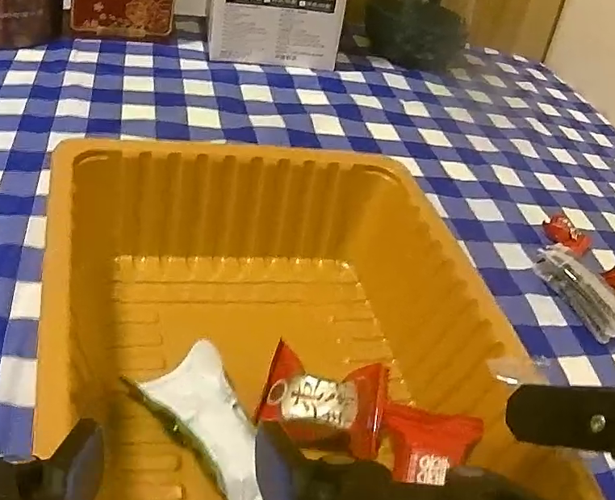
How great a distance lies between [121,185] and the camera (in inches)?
12.72

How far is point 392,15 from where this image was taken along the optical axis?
2.148 feet

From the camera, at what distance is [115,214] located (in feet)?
1.074

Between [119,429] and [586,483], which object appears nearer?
[586,483]

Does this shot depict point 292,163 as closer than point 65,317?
No

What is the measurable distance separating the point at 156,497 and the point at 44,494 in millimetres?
163

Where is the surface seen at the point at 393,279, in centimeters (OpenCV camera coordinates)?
(5.1, 1.7, 35.4)

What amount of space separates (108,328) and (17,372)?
0.053 metres

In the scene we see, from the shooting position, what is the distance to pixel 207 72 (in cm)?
56.6

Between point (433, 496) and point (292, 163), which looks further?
point (292, 163)

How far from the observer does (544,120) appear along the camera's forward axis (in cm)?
67.2

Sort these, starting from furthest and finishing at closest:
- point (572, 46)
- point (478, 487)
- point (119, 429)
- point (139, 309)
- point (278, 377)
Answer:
1. point (572, 46)
2. point (139, 309)
3. point (278, 377)
4. point (119, 429)
5. point (478, 487)

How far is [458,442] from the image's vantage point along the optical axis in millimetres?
259

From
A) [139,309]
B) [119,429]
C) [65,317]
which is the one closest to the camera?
[65,317]

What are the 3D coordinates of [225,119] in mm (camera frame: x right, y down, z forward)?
(-67, -112, 503)

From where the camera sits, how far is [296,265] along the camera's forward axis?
377 mm

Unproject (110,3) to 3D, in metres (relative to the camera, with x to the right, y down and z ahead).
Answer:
(-0.189, -0.255, 0.555)

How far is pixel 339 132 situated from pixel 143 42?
0.238 m

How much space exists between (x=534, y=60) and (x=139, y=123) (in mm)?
657

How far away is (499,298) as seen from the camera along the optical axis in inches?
15.67

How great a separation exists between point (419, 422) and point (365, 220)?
0.486ft

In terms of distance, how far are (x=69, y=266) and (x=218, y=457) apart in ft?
0.331

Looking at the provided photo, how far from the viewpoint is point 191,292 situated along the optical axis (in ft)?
1.106
